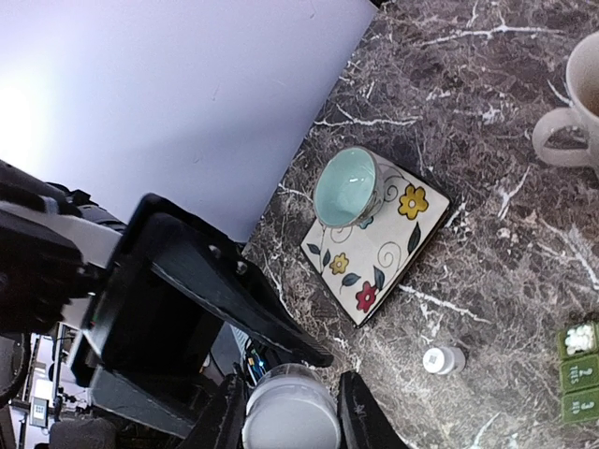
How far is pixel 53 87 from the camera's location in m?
0.480

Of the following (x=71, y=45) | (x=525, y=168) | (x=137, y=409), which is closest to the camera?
(x=137, y=409)

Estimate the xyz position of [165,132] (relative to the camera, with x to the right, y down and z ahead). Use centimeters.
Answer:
(-26.4, -19.6, 62.3)

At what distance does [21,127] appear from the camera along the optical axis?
18.80 inches

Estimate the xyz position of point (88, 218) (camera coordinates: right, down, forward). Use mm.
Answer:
(-130, -4, 179)

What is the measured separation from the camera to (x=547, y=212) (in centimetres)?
26.3

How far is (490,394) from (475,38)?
48.8cm

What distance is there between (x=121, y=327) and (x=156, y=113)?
0.590 m

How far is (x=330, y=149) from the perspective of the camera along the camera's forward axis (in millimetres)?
604

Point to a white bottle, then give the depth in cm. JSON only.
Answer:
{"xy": [290, 404], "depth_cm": 7.8}

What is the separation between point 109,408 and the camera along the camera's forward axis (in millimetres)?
106

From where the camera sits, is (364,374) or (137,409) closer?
(137,409)

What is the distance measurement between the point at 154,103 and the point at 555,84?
683mm

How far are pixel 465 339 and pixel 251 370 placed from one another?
1.399 ft

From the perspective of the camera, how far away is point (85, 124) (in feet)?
1.781

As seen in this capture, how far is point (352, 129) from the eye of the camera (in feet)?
1.869

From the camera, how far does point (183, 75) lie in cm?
58.6

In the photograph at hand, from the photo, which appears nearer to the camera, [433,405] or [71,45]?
[433,405]
